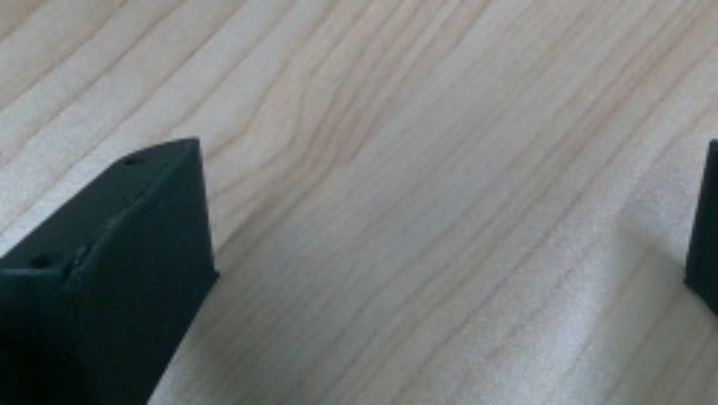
- Between the spot at pixel <577, 363> and the spot at pixel <41, 4>, how much farther out is the latter? Report lengths in metres. Round it.
- 0.03 m
- Am I right that the spot at pixel <702, 15> is closer to the camera than the spot at pixel <172, 146>, or not? Answer yes or no.
- No
- At what distance from the camera does the spot at pixel <328, 79> appear? Report lengths in metres. Round it.
- 0.12 m
- depth of the spot at pixel <319, 65>
Report lengths in metres. Round it.
- 0.12 m
- How far is the spot at pixel <273, 41> from me, looking through this camera? Report lengths in metres. Round it.
- 0.12 m
